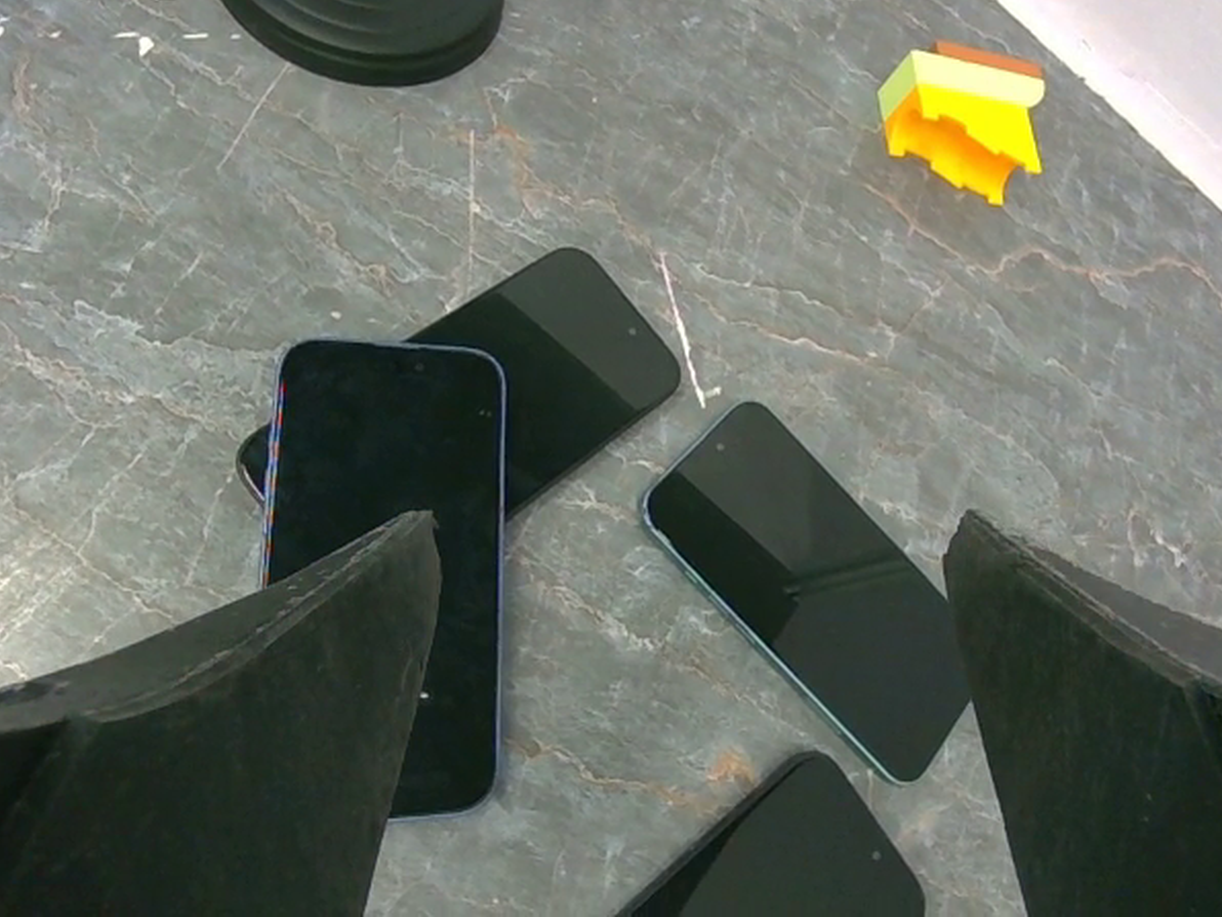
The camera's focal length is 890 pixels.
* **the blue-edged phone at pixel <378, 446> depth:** 28.1 cm
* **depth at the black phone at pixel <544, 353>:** 32.3 cm
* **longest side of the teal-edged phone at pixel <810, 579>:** 14.5 cm
